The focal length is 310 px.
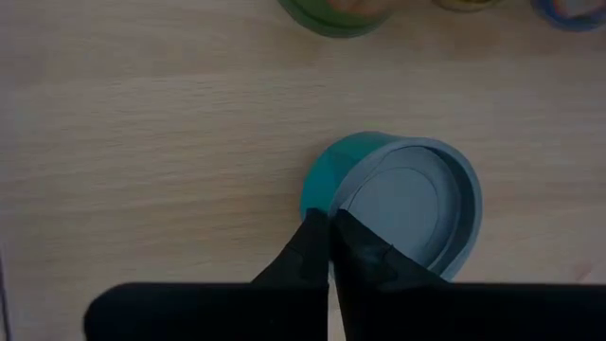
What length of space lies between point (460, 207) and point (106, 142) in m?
0.154

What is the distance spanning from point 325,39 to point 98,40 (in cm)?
9.6

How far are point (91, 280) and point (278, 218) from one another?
0.082 meters

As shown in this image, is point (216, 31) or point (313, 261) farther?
point (216, 31)

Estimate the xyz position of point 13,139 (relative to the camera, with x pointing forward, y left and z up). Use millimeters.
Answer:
(120, 115, 13)

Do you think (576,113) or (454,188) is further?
(576,113)

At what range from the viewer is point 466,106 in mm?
154

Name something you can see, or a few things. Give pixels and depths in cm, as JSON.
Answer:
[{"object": "teal can", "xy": [394, 204], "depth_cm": 12.8}]

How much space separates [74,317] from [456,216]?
0.168 m

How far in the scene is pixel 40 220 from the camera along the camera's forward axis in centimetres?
12.2

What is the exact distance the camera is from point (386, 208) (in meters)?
0.127

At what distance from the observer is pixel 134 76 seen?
0.128m

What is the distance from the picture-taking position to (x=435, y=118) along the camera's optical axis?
0.151 metres

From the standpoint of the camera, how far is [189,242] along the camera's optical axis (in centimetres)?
13.3

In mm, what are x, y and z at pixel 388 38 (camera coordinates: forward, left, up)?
(146, -40, 64)

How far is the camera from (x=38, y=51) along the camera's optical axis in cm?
12.1

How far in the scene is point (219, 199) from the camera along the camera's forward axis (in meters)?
0.135
